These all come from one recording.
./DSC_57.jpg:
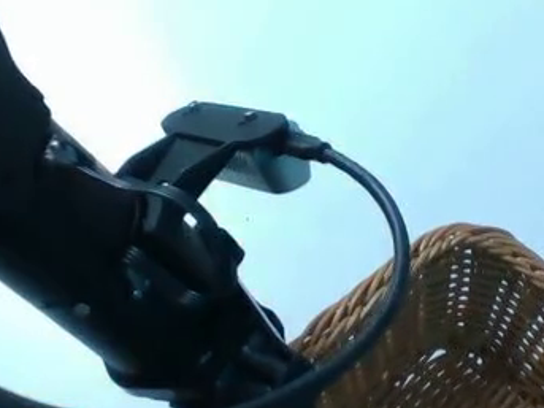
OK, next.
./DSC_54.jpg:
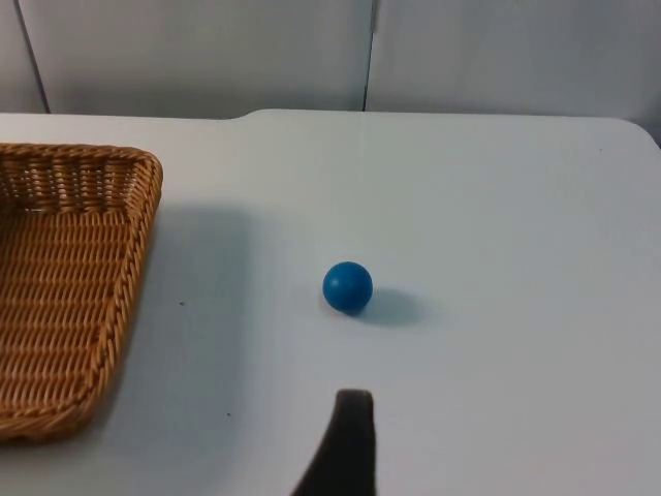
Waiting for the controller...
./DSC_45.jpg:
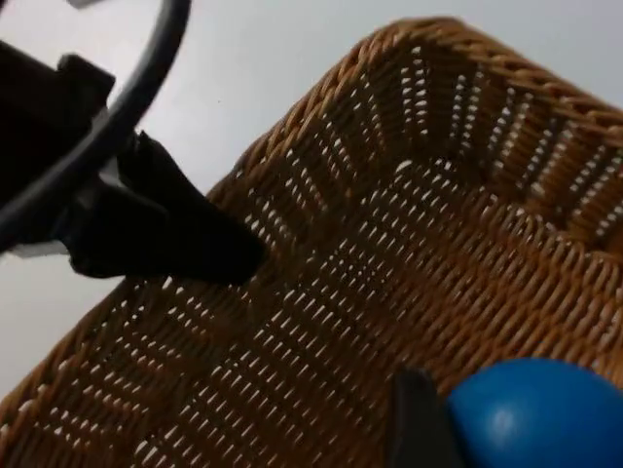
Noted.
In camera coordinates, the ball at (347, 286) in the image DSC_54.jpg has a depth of 52.4cm.
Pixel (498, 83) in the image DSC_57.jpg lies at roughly 66.0cm from the camera.
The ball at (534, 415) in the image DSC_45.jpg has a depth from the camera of 10.8cm.
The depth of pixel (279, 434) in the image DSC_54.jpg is 46.1cm.
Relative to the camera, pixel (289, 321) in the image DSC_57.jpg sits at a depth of 55.3cm.
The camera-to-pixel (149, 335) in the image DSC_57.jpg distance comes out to 35.9cm.
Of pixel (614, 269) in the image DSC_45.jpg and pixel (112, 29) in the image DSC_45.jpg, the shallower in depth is pixel (614, 269) in the image DSC_45.jpg.
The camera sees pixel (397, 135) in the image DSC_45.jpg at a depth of 32.0cm.
